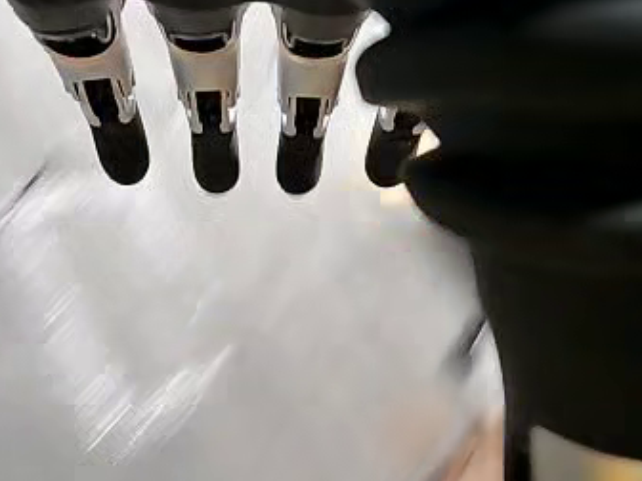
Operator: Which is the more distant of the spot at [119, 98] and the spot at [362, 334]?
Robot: spot at [362, 334]
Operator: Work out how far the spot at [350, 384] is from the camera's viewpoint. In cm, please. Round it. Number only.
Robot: 104
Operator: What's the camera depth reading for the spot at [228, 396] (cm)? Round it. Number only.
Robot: 86
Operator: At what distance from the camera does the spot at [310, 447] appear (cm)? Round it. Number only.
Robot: 93
